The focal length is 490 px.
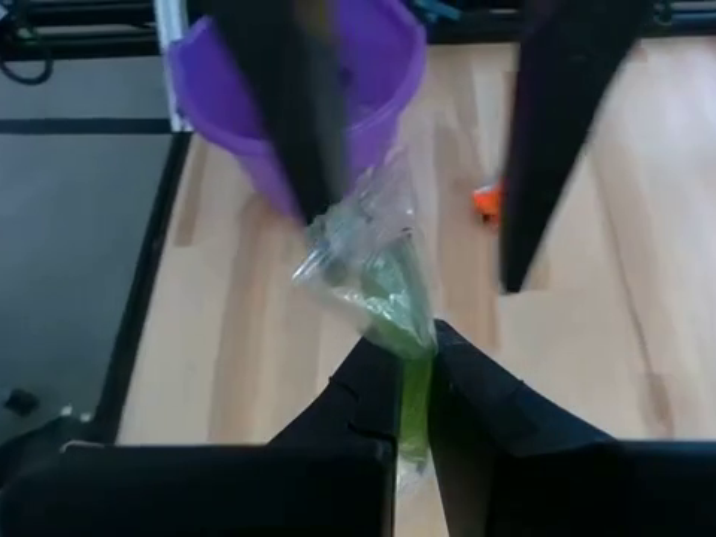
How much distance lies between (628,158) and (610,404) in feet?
0.72

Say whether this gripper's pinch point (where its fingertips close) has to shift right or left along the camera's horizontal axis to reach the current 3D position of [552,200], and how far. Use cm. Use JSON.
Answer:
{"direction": "right", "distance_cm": 2.1}

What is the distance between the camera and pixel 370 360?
8.4cm

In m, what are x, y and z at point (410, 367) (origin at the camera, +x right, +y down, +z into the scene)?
(0.011, 0.020, 0.096)

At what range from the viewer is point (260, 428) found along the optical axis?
0.34m

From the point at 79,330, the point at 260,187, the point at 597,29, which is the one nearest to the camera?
the point at 597,29

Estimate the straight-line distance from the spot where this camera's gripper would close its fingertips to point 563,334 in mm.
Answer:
279

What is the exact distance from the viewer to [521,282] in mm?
96

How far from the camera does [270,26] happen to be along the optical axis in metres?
0.08

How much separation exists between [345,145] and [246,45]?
0.100ft

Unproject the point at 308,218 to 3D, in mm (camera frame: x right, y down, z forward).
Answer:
(-10, -10, 96)

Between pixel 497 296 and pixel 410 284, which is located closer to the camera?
pixel 410 284

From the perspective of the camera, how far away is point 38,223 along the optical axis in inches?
59.49

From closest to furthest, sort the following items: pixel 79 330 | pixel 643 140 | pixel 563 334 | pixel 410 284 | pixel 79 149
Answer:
pixel 410 284 → pixel 563 334 → pixel 643 140 → pixel 79 330 → pixel 79 149

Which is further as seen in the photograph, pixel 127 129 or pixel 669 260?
pixel 127 129

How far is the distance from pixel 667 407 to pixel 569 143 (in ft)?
1.04

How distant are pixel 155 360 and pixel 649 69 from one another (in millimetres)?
521

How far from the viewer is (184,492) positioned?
36mm

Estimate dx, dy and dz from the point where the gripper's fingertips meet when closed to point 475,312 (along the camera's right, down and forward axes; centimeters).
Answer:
(7.4, 1.5, 25.6)

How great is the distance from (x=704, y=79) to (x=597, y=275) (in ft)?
0.83

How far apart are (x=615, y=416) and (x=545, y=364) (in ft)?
0.18

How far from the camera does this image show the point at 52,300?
1364 millimetres

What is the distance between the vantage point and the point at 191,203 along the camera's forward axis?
17.14 inches

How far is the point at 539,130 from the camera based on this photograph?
0.08 metres

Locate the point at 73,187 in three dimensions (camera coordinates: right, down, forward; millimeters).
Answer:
(-902, -259, 1568)

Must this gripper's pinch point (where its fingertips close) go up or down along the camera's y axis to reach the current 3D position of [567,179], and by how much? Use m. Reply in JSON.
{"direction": "up", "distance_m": 0.034}

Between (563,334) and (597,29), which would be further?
(563,334)
